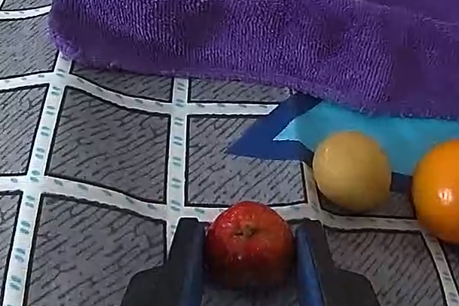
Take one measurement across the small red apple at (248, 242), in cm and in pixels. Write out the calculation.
True size ≈ 2.2 cm
Edge pixels: (247, 201), (250, 287)
Size in pixels = √((250 - 247)² + (287 - 201)²) = 86 px
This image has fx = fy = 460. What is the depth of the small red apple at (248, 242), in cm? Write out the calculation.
Depth = focal length · true size / size in pixels = 460 · 2.2 / 86 = 11.8 cm
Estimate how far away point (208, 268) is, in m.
0.12
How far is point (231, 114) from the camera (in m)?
0.16
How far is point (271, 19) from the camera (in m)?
0.15
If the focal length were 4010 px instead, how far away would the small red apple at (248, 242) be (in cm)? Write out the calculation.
Depth = focal length · true size / size in pixels = 4010 · 2.2 / 86 = 102.6 cm
